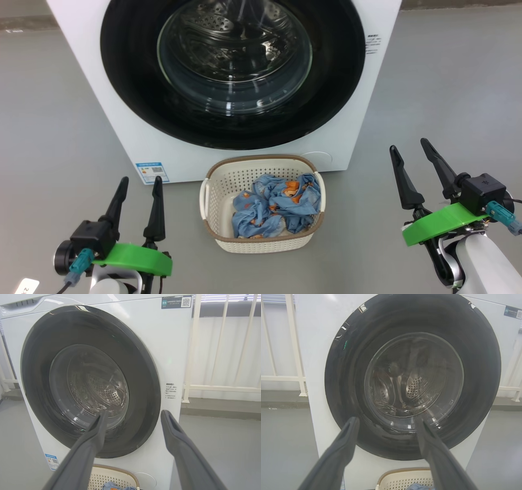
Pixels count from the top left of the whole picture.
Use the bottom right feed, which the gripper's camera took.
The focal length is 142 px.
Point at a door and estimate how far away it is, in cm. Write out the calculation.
Position in the image: (483, 365)
Opposite edges: (324, 377), (500, 377)
Apparent span = 500 − 324 = 176 px
Actual span ≈ 46.7 cm
Distance = focal length × actual span ÷ apparent span = 142 × 46.7 ÷ 176 = 37.7 cm
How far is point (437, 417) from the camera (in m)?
0.484
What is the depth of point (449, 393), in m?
0.461
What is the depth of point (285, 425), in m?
0.967
